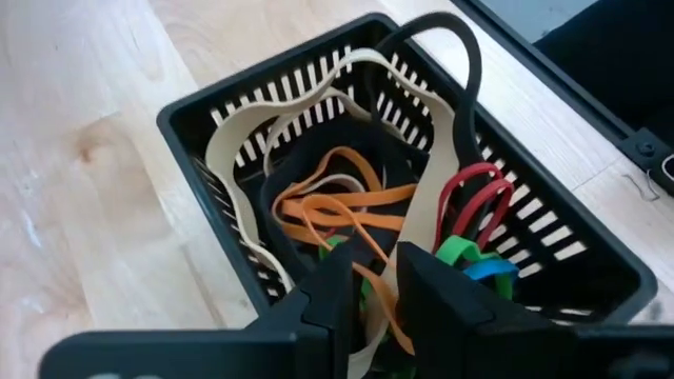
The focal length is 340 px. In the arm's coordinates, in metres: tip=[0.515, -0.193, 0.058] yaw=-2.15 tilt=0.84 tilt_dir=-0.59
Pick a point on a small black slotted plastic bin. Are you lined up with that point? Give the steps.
Small black slotted plastic bin: pixel (586, 283)
Where the gripper would land, going straight down: (367, 268)
Gap right in the picture ≈ 0.078 m
Gap up in the picture ≈ -0.006 m
Picture right, in the arm's axes = (cos(yaw), sin(yaw)) = (cos(-2.15), sin(-2.15)) = (-0.547, -0.837)
Picture up, in the arm's axes = (-sin(yaw), cos(yaw)) = (0.837, -0.547)
Move = gap right × picture right + gap up × picture up = 0.078 × (-0.547, -0.837) + (-0.006) × (0.837, -0.547) = (-0.048, -0.062) m
Goal = tip + move = (0.515, -0.193) + (-0.048, -0.062) = (0.467, -0.255) m
Distance to move = √((-0.048)² + (-0.062)²) = 0.078 m
Lined up (within 0.02 m)? 0.078 ≥ 0.02, so no
